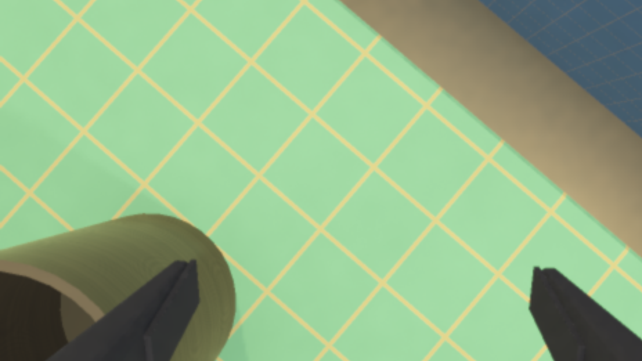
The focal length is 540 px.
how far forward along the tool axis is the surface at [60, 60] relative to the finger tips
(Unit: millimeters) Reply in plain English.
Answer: The forward offset of the surface at [60, 60] from the gripper's fingertips along the tool axis is 123 mm.
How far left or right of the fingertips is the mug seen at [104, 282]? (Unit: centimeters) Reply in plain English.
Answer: Measured sideways from the fingers, the position of the mug seen at [104, 282] is 7.3 cm left.
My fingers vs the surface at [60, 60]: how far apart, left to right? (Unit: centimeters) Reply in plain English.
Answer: To be in line with the surface at [60, 60], the fingertips should slide 14.4 cm left.
